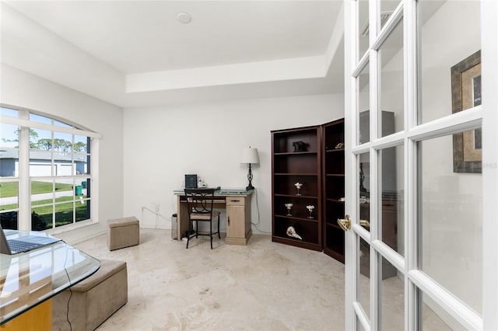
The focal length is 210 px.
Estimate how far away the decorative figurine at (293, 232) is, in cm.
343.1
